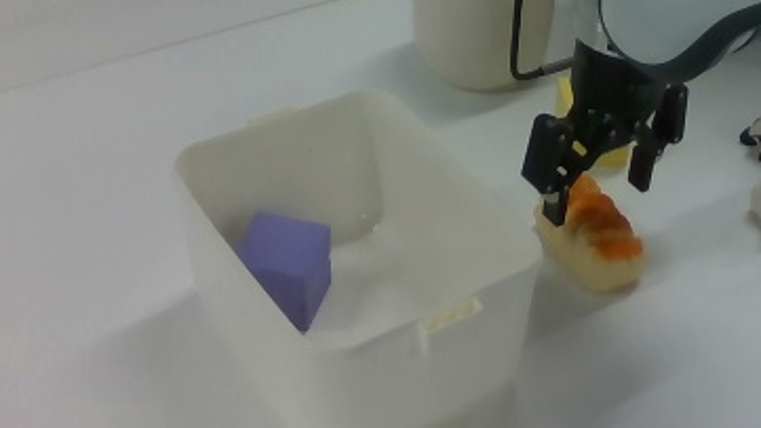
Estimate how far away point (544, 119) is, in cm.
97.9
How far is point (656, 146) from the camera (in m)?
1.057
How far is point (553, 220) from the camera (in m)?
1.029
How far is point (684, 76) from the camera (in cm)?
80.3
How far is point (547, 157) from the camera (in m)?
0.978
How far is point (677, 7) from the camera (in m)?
0.770
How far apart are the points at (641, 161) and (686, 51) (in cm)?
30.8
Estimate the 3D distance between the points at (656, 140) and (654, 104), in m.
0.070
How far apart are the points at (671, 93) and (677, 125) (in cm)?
3.2
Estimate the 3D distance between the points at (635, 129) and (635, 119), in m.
0.009
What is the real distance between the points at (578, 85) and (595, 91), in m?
0.018
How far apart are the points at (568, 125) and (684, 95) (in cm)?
11.3
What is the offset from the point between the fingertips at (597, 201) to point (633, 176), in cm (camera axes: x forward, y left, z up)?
2.5, -3.1, 1.8
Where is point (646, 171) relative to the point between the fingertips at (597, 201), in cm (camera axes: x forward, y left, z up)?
0.9, -4.1, 2.4
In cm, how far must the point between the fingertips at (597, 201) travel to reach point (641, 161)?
5.0
